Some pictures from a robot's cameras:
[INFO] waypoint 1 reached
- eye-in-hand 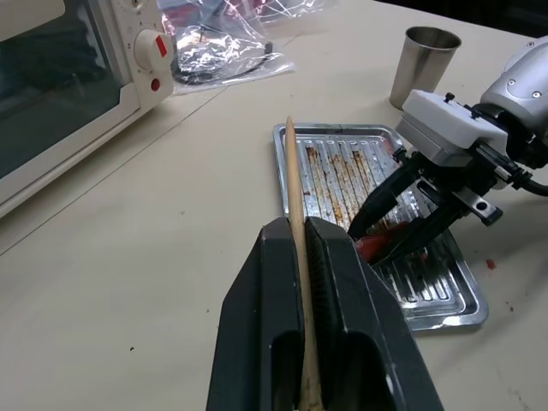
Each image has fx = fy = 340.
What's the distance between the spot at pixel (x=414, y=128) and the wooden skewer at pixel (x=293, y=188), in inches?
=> 5.6
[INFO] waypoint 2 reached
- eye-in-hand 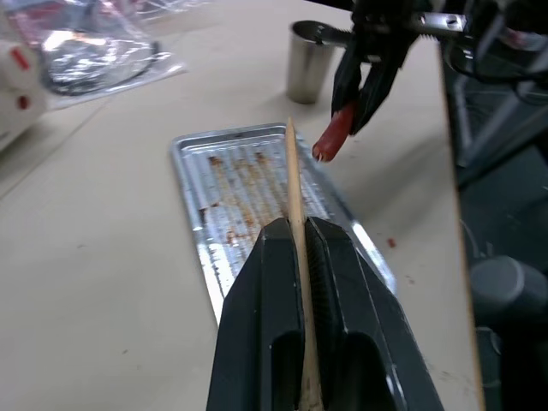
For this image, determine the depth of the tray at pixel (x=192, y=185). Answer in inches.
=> 12.0
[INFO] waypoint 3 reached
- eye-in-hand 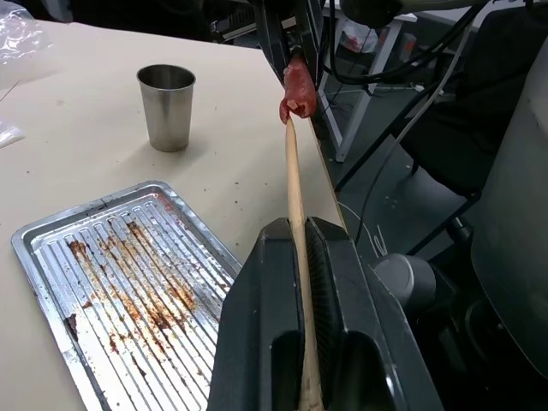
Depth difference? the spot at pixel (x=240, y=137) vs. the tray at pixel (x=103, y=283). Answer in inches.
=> 6.5
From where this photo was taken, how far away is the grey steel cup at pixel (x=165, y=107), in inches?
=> 14.0
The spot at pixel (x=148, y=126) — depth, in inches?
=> 14.9
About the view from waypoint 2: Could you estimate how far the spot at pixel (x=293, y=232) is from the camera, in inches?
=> 3.8
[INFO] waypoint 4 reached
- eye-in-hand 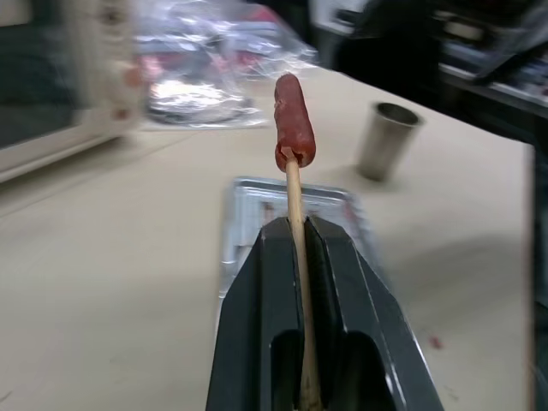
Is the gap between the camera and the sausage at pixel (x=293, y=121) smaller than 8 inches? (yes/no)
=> Yes.
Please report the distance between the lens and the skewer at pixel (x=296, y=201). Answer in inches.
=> 4.0
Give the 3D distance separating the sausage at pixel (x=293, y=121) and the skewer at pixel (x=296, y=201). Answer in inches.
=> 1.7
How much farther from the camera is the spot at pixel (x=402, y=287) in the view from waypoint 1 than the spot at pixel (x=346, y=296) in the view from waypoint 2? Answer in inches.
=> 7.0
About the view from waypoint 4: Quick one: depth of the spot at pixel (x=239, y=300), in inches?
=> 2.6
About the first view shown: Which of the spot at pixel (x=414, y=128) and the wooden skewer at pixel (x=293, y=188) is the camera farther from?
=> spot at pixel (x=414, y=128)
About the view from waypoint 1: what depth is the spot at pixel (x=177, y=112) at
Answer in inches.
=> 15.2
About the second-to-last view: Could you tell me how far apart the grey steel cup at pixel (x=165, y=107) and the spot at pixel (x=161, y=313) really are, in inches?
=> 8.6
